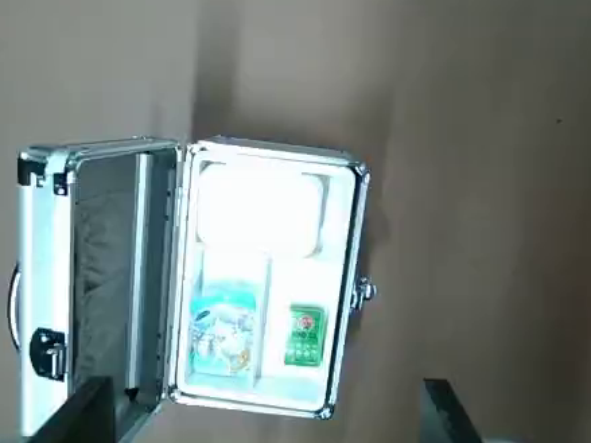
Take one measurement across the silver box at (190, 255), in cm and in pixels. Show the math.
True span ≈ 24.9 cm
Opposite edges: (187, 145), (196, 403)
Span in pixels = √((196 - 187)² + (403 - 145)²) = 258 px
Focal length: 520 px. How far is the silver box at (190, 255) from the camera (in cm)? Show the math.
Depth = focal length × true span / span in pixels = 520 × 24.9 / 258 = 50.2 cm
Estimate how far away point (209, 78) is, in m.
0.556
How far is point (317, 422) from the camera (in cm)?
63.8
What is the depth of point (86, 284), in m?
0.378
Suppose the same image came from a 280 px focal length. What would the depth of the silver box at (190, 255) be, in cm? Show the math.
Depth = focal length × true span / span in pixels = 280 × 24.9 / 258 = 27.0 cm
